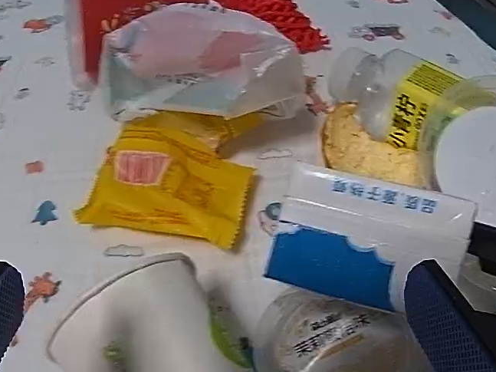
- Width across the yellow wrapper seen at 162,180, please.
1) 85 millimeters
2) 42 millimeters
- 1
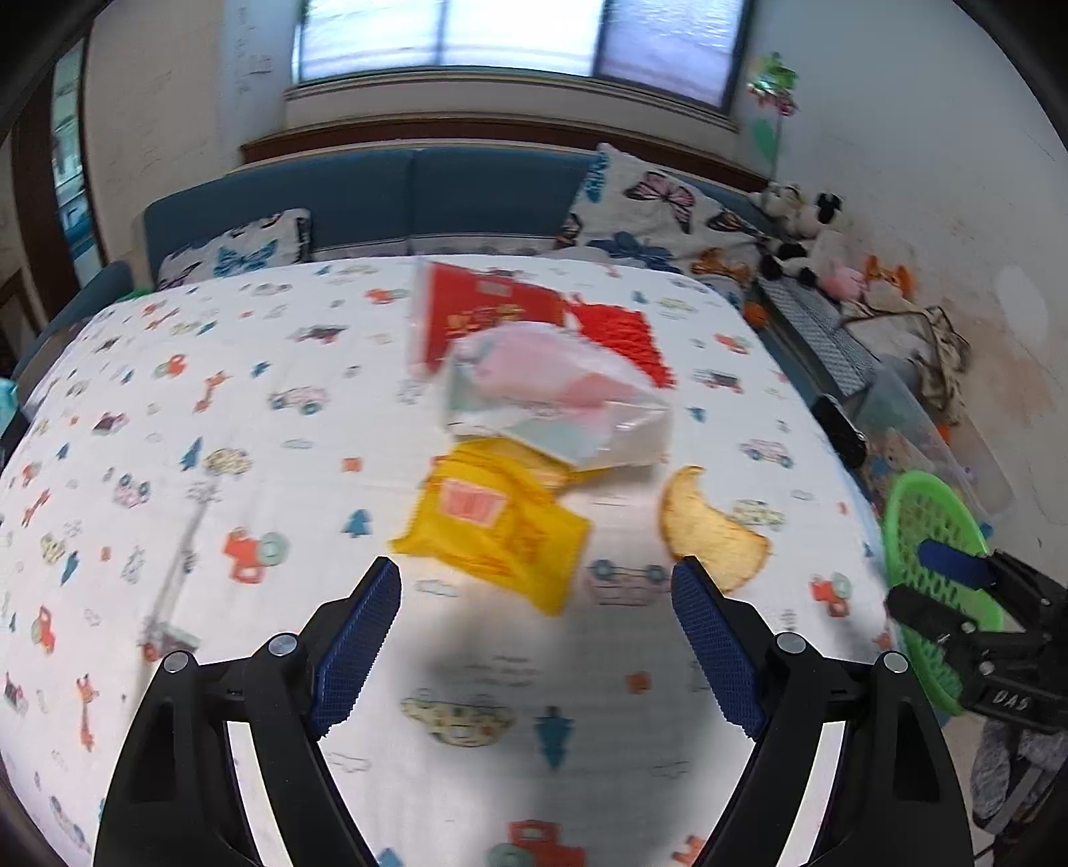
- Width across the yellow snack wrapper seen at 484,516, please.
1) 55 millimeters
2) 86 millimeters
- 2
